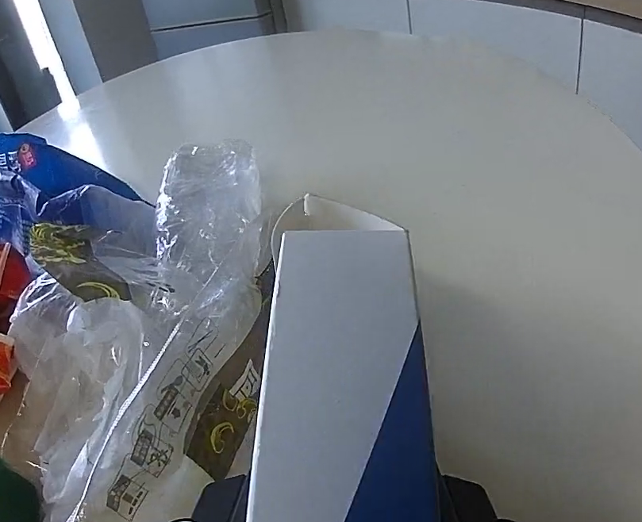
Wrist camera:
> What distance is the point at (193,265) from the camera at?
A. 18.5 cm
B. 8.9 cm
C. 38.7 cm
A. 18.5 cm
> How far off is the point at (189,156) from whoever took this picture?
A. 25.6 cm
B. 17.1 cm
A. 25.6 cm
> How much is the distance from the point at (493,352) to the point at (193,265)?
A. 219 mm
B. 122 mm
B. 122 mm
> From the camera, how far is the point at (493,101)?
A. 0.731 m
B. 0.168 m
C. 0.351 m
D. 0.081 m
C. 0.351 m
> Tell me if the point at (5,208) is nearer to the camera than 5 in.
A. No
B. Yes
A. No
